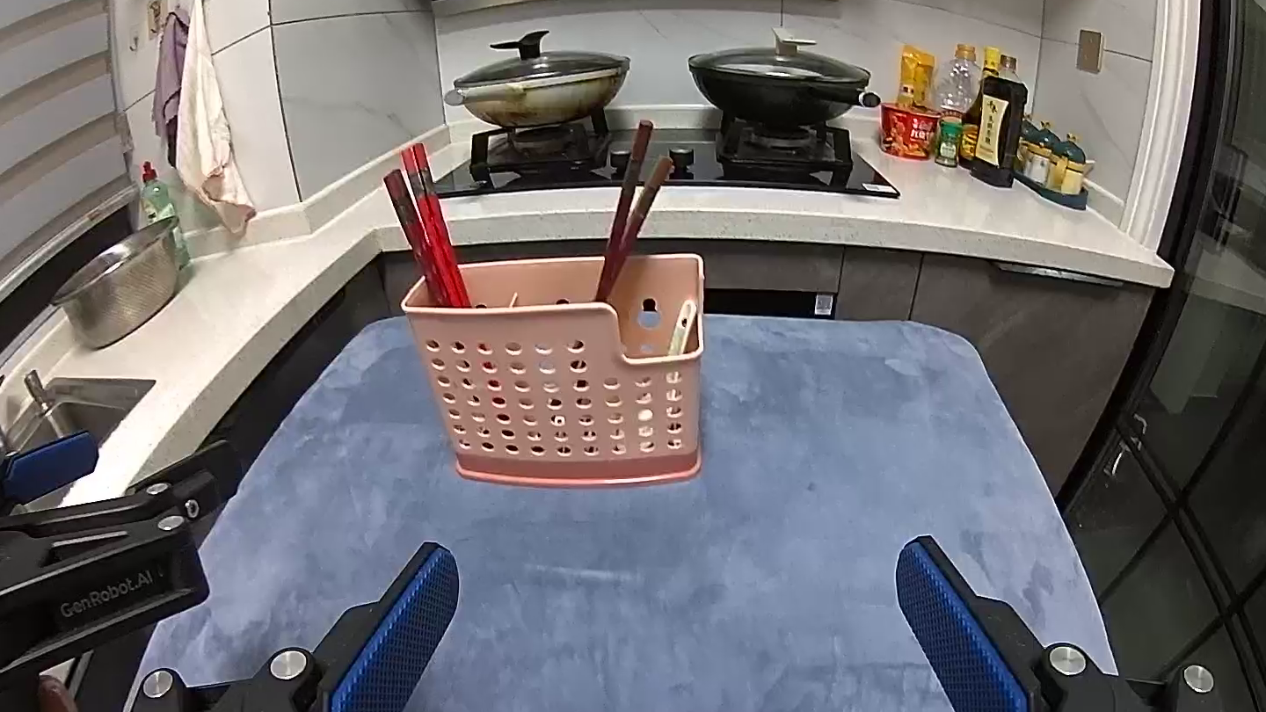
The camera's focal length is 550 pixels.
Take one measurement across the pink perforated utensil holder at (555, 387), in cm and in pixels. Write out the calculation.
Real span ≈ 16.1 cm
Edges: (552, 258), (559, 486)
Span in the image = sqrt((559 - 552)^2 + (486 - 258)^2) = 228 px
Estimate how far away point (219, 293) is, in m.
0.555
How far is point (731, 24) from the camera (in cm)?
97.3
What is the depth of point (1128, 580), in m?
0.797
